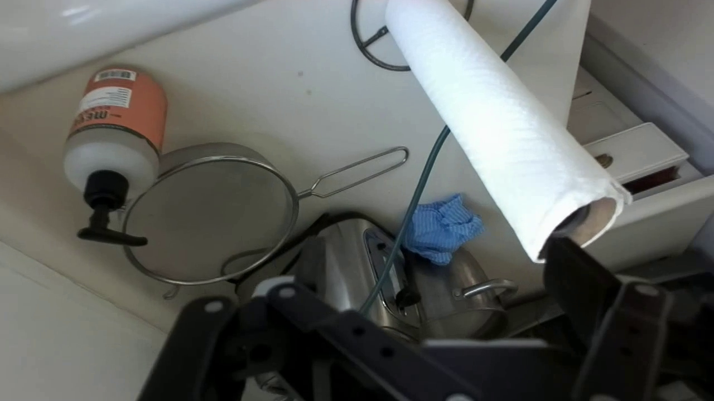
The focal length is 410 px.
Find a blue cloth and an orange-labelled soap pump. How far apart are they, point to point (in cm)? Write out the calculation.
Blue cloth: pixel (443, 229), depth: about 63.2 cm
Orange-labelled soap pump: pixel (117, 119), depth: about 31.2 cm
Offset across the image: about 33.1 cm
Depth offset = 63.2 - 31.2 = 32.0 cm
Distance = sqrt(offset across the image^2 + depth offset^2) = sqrt(33.1^2 + 32.0^2) = 46.0 cm
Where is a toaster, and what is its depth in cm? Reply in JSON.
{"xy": [346, 257], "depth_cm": 55.8}
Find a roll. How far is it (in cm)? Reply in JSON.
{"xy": [479, 106], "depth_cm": 25.7}
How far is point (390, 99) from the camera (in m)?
0.47
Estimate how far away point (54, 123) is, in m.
0.39
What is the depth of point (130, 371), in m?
0.50
